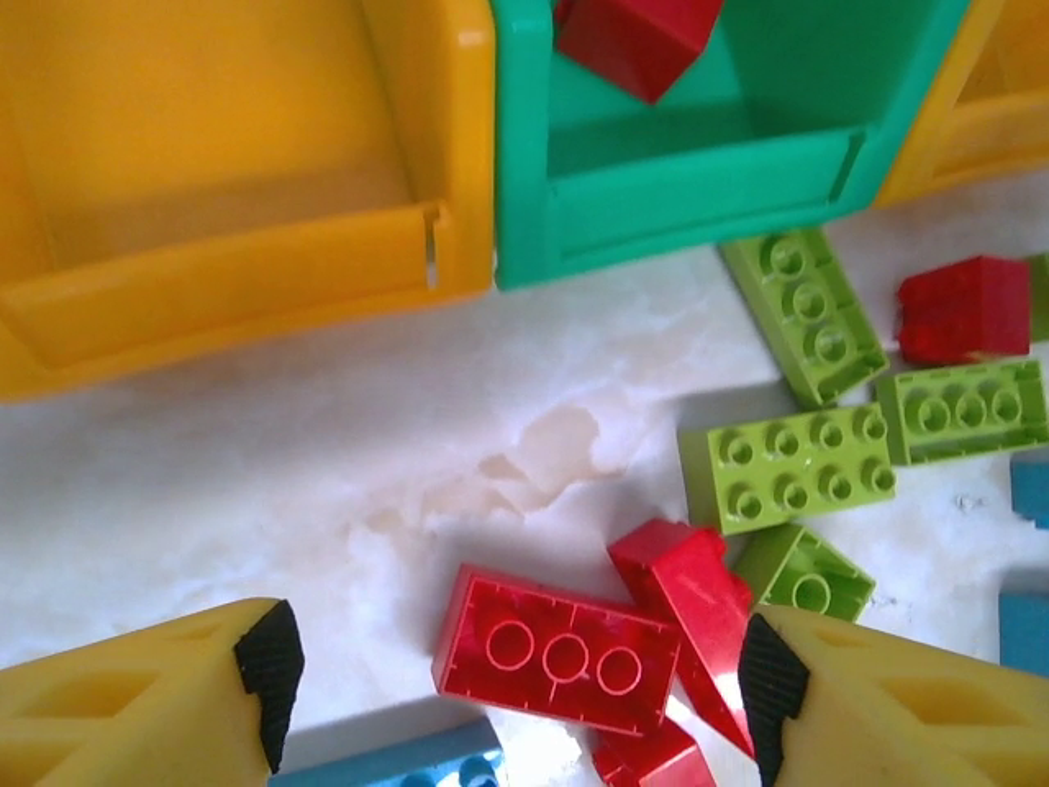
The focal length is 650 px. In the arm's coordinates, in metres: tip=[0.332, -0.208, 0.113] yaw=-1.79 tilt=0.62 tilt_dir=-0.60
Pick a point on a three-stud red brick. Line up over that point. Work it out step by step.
Three-stud red brick: pixel (558, 655)
Spot straight below the gripper: (429, 553)
Offset right in the image ≈ 0.034 m
Offset up in the image ≈ -0.026 m
Image right, in the arm's axes = (cos(yaw), sin(yaw)) = (cos(-1.79), sin(-1.79)) = (-0.217, -0.976)
Image up, in the arm's axes = (-sin(yaw), cos(yaw)) = (0.976, -0.217)
Move = offset right × image right + offset up × image up = 0.034 × (-0.217, -0.976) + (-0.026) × (0.976, -0.217) = (-0.033, -0.028) m
Goal = tip + move = (0.332, -0.208) + (-0.033, -0.028) = (0.299, -0.236) m
Distance to move = √((-0.033)² + (-0.028)²) = 0.043 m
Lined up already (within 0.02 m)? 0.043 ≥ 0.02, so no
